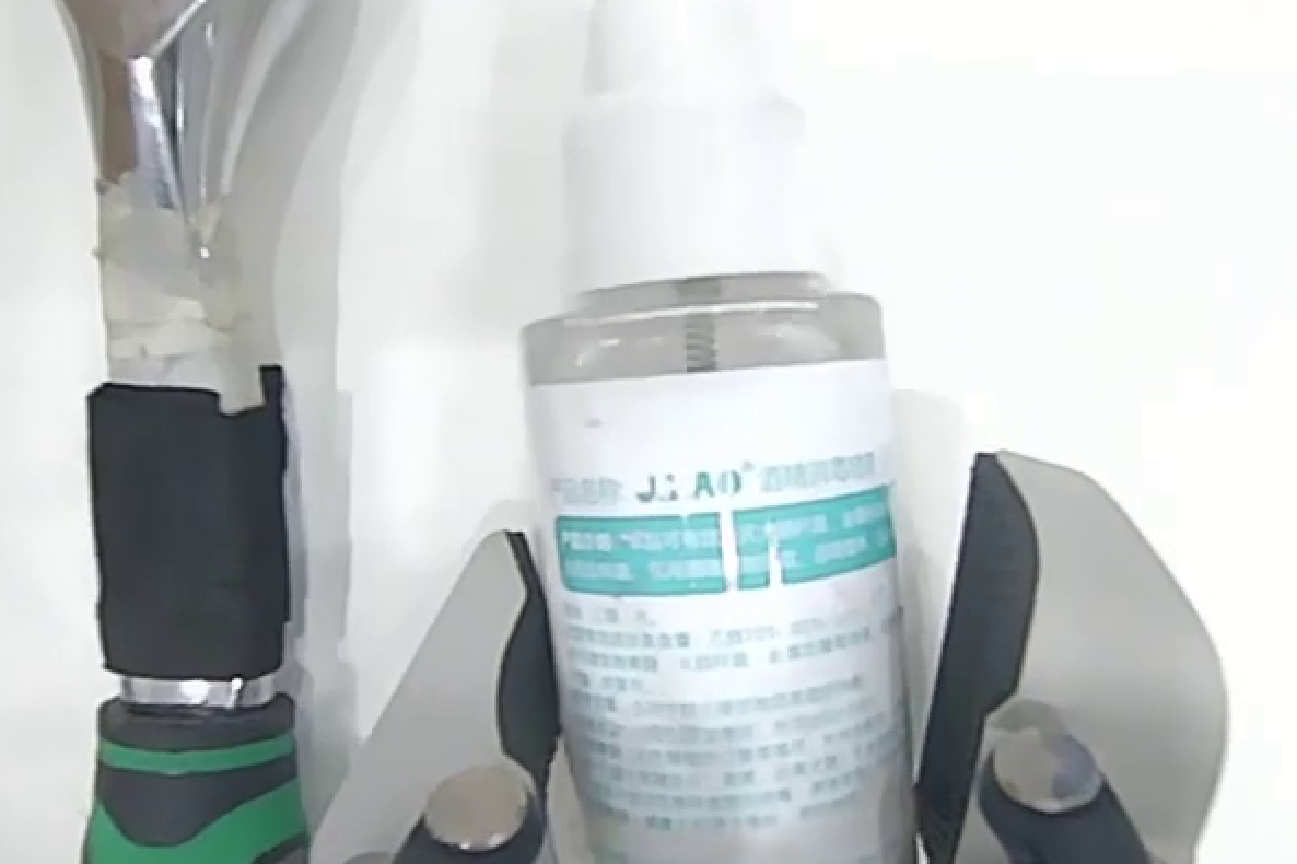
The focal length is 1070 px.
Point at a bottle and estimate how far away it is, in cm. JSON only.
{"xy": [714, 401], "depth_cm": 9.4}
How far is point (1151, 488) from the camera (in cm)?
14.8
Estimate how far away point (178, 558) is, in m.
0.120
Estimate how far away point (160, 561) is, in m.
0.119
